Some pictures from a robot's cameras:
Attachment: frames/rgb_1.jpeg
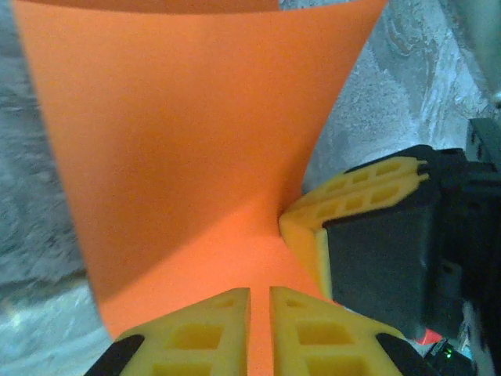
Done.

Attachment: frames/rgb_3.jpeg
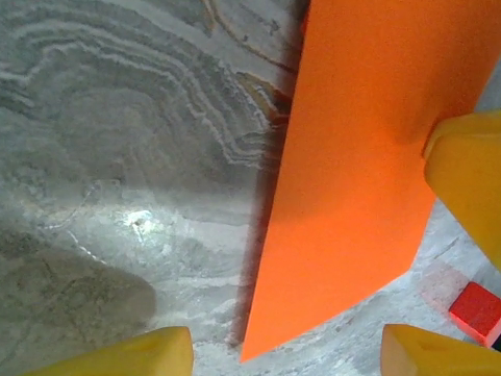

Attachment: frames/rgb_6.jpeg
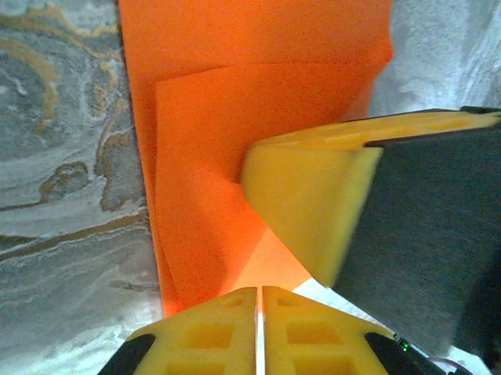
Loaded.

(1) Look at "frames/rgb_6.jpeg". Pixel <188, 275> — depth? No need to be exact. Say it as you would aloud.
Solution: Four inches
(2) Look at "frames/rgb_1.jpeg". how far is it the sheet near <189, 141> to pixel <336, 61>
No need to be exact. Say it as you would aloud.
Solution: Three inches
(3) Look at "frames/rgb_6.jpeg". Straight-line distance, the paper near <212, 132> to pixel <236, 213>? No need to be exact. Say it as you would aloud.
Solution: One inch
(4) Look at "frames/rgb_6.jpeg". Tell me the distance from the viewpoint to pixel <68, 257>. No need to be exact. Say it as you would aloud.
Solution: Three inches
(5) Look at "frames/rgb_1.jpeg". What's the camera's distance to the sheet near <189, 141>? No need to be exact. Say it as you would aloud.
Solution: Four inches
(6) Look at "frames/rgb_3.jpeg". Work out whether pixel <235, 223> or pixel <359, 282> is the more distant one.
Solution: Pixel <359, 282>
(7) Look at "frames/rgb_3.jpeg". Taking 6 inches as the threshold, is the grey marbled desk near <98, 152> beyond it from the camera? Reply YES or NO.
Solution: NO
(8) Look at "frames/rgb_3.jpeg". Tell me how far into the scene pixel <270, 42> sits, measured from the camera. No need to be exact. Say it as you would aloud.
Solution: Three inches
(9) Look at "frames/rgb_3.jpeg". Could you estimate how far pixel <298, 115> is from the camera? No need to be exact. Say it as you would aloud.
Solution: Four inches
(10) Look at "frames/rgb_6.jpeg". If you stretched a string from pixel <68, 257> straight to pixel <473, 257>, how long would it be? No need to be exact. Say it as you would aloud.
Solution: Three inches
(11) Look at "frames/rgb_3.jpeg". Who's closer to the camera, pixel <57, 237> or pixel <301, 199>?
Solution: Pixel <57, 237>
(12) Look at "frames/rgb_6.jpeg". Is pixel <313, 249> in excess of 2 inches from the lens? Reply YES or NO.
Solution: YES
